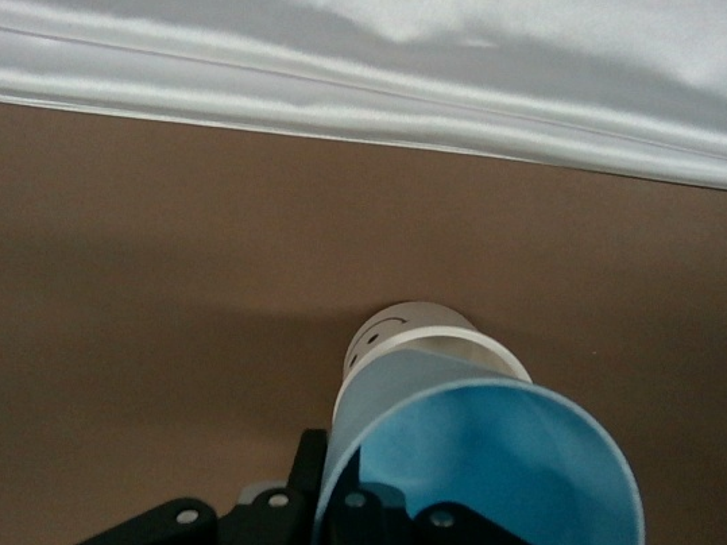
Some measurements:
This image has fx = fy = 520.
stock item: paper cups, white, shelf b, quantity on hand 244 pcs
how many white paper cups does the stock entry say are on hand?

the entry lists 244 pcs on hand.

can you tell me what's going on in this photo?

a black gripper is at the rim of a blue cup near the bottom of the view. right behind it is a white cup with a simple face drawn on it. they're over a plain brown surface, with something shiny and white across the top.

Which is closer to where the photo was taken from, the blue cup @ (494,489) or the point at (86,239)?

The blue cup @ (494,489)

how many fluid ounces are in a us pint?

16 fluid ounces

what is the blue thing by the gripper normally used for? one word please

drinking

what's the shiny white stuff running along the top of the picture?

a satiny white fabric

